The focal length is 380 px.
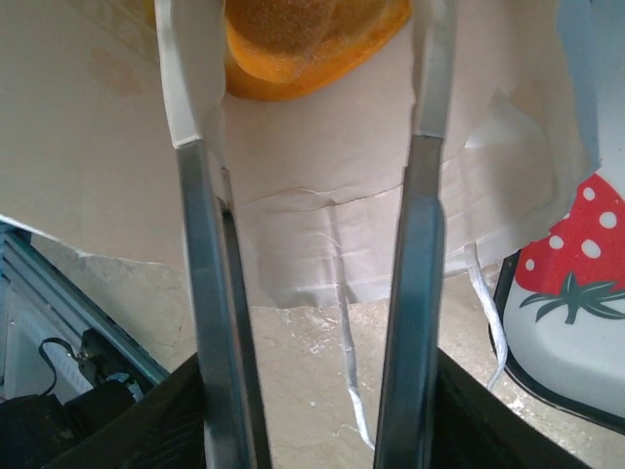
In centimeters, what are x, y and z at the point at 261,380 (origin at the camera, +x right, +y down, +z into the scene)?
(-4.5, 13.1, 33.8)

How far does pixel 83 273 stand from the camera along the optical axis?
458 mm

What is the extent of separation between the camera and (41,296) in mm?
525

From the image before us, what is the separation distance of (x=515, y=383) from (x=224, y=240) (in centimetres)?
22.3

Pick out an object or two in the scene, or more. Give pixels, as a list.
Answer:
- fake bread (303, 39)

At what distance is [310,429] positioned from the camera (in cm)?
31.9

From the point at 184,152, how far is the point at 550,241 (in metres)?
0.198

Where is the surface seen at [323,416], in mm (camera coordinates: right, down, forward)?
(9, 150, 309)

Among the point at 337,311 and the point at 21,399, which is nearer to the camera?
the point at 337,311

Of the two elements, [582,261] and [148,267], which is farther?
[148,267]

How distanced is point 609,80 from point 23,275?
2.213 feet

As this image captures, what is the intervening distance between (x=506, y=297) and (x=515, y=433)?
175 mm

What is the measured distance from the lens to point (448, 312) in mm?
243

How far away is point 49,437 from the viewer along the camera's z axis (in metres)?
0.331

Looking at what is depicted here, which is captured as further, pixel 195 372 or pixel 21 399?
pixel 21 399

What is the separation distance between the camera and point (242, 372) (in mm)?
80

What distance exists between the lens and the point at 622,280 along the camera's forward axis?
19.3 cm

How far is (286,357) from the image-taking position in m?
0.318
